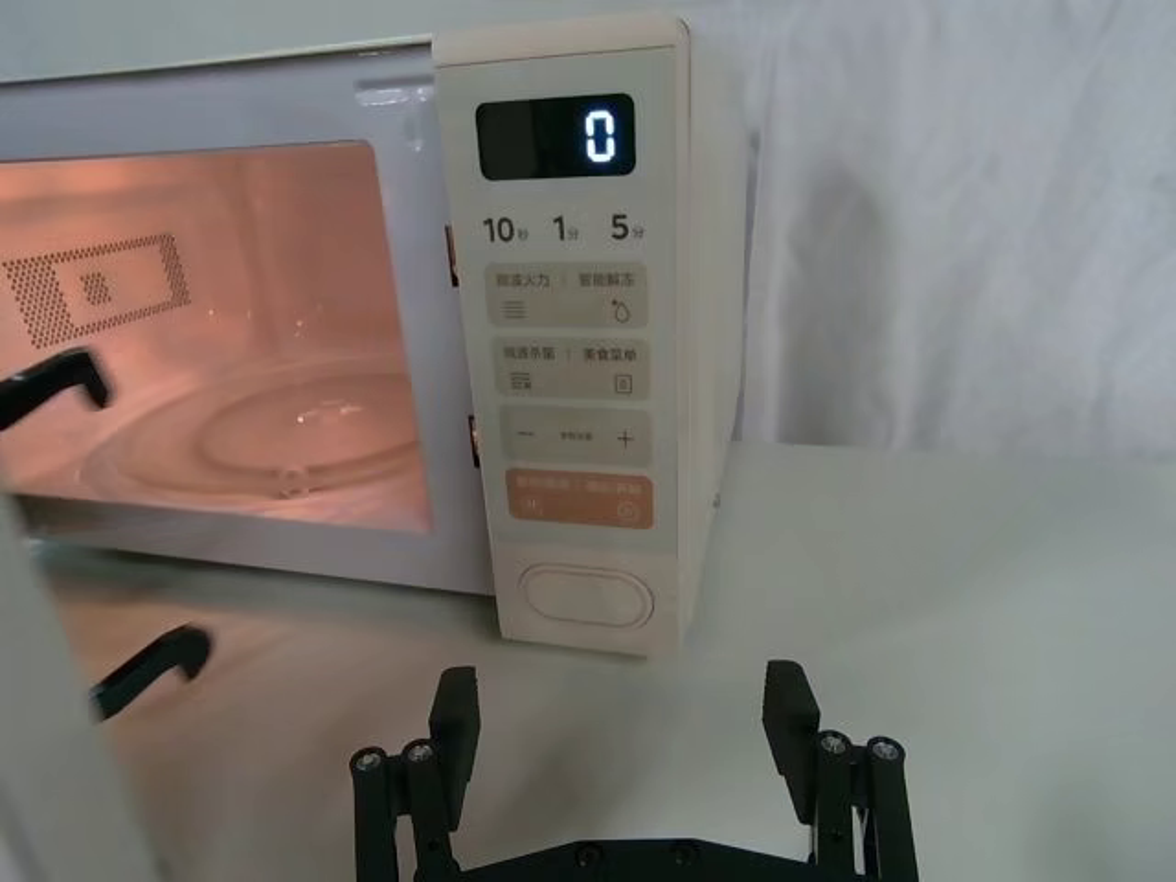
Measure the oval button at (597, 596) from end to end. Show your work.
Physical size ≈ 5.6 cm
Opposite edges: (521, 587), (653, 604)
Size in the image = √((653 - 521)² + (604 - 587)²) = 133 px
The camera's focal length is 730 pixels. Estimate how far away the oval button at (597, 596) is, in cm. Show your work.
Depth = focal length · physical size / size in the image = 730 · 5.6 / 133 = 30.7 cm
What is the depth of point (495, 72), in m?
0.23
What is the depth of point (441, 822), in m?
0.14
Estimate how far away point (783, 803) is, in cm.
25.7
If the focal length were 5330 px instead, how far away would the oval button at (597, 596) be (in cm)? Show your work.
Depth = focal length · physical size / size in the image = 5330 · 5.6 / 133 = 224.4 cm
